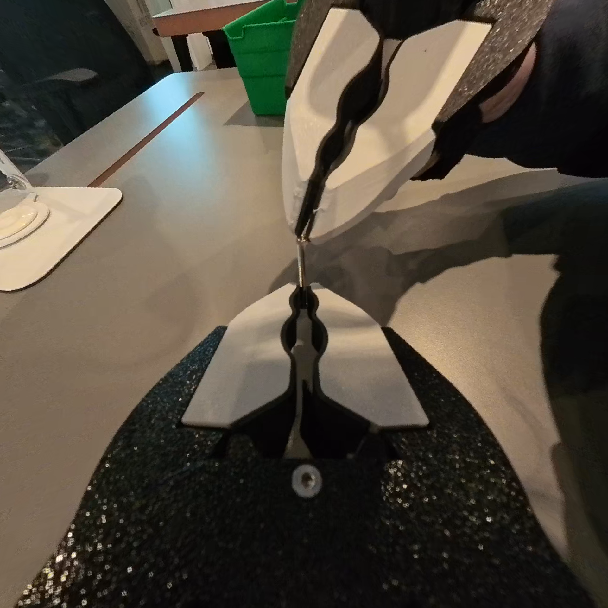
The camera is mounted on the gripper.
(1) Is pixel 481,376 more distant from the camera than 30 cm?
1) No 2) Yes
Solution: 1
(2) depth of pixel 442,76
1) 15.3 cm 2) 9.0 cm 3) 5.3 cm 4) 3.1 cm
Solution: 2
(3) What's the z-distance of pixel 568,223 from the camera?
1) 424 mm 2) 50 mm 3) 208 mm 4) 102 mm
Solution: 3
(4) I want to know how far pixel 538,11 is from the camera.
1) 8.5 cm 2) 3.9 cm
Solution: 1
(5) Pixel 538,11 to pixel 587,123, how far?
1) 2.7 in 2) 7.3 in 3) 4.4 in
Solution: 3
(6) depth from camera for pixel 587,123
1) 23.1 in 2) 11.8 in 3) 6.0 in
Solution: 3
